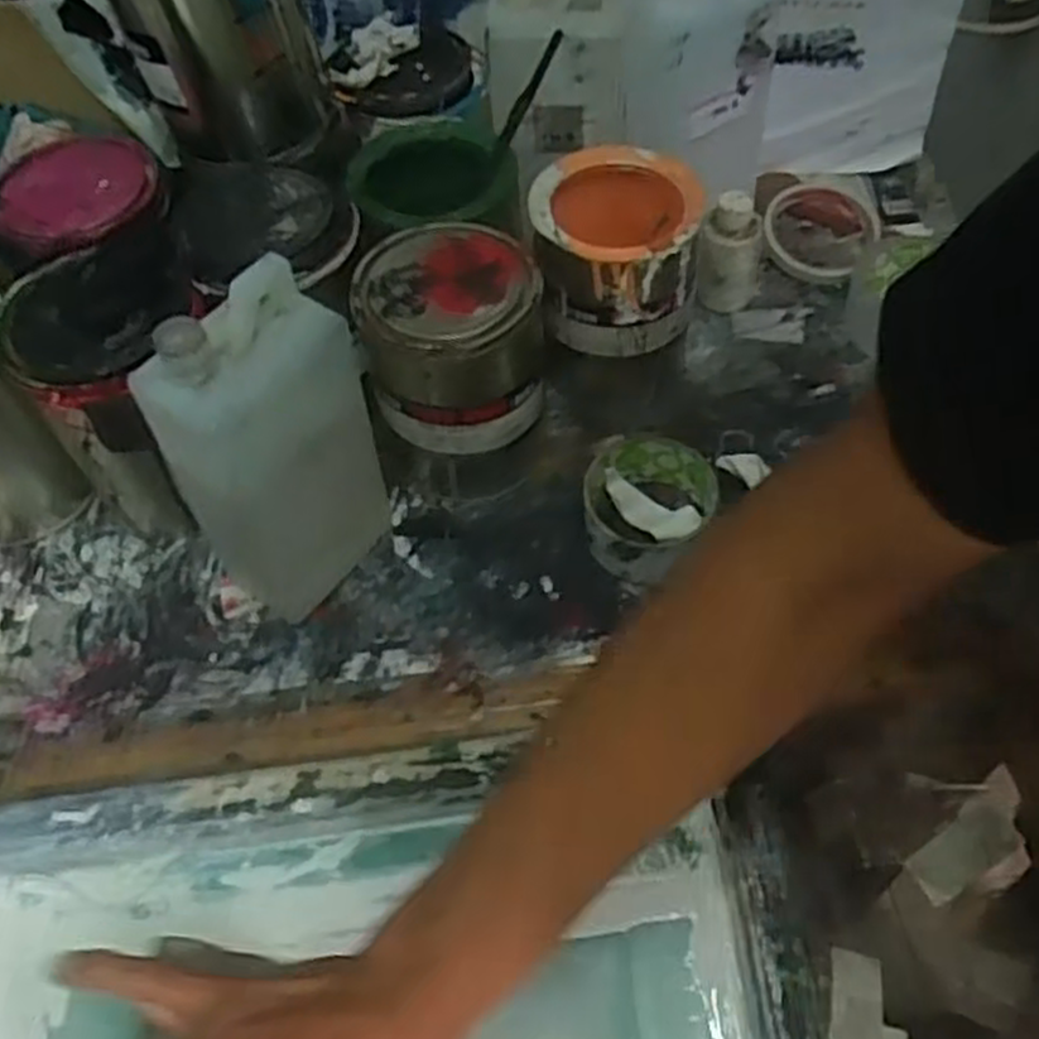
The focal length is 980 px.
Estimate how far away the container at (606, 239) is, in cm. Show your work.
Edges: (617, 146), (617, 358)
True size ~ 13.9 cm
Apparent size = 358 - 146 = 212 px
Depth = focal length * true size / apparent size = 980 * 13.9 / 212 = 64.3 cm
